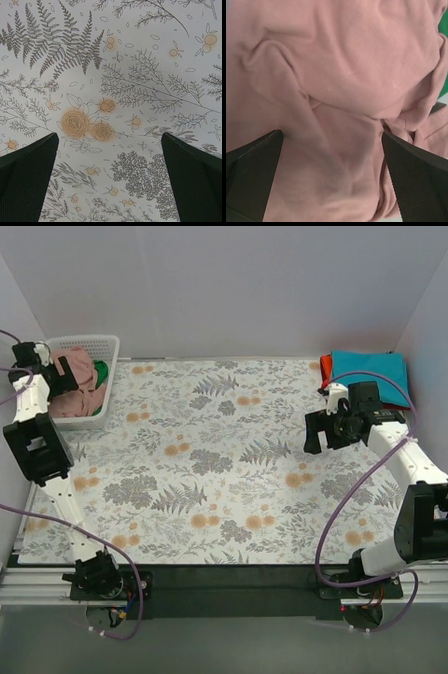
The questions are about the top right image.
1. Depth to the crumpled dusty-pink t-shirt seen at 340,92, please.
14.4 cm
2. From the camera, how far is the point at 422,29?
14.9 cm
3. how far is the point at 383,188 from the crumpled dusty-pink t-shirt seen at 340,92 in real life
10.4 cm
